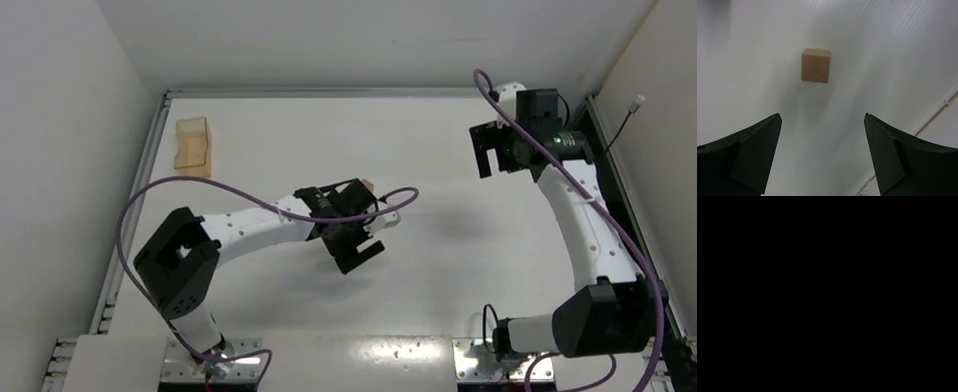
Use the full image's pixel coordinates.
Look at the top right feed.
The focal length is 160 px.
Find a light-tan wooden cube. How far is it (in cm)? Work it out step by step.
Position in the image: (815, 65)
Endpoints: (801, 64), (829, 66)
Size in the image = sqrt((829 - 801)^2 + (66 - 64)^2) = 28 px
True size ≈ 2.9 cm
Distance = focal length * true size / size in the image = 160 * 2.9 / 28 = 16.6 cm
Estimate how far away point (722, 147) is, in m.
0.075
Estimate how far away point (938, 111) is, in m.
0.223
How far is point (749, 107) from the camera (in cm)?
22.6
